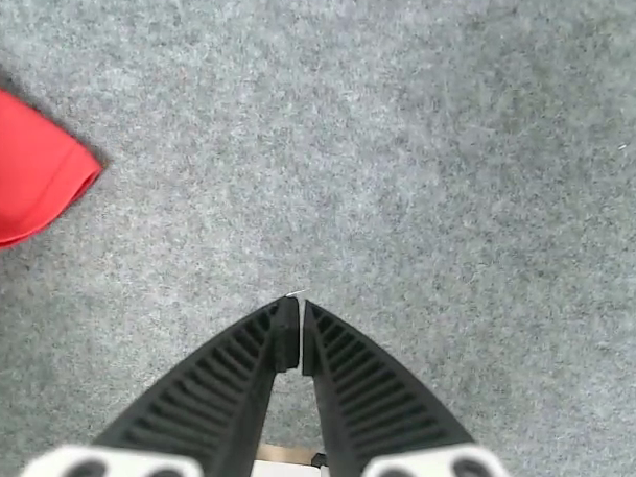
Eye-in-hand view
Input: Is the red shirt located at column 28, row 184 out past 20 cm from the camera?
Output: yes
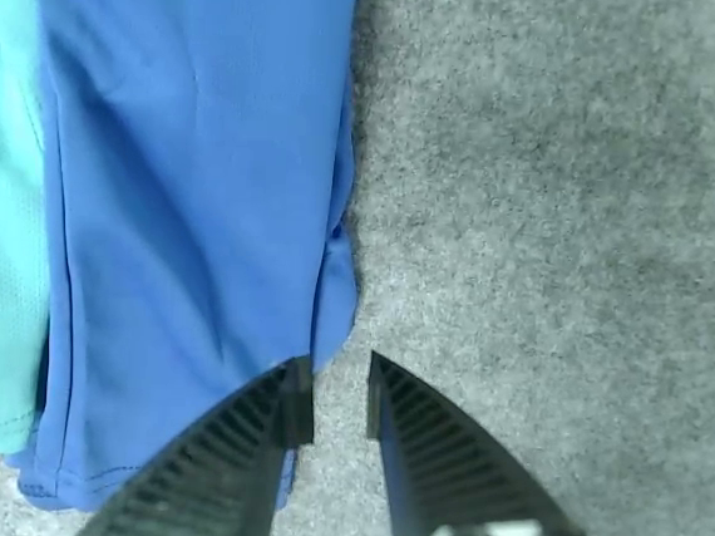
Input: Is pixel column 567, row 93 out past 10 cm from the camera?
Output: yes
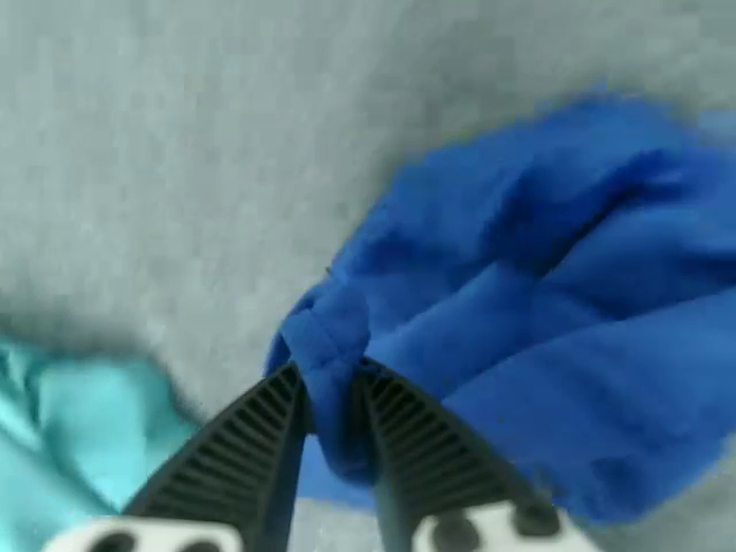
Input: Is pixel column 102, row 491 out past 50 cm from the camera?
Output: no
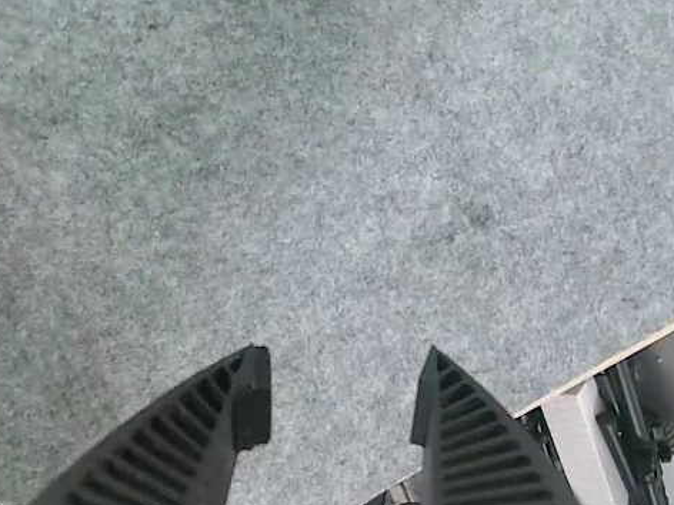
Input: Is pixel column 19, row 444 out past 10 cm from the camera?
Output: yes
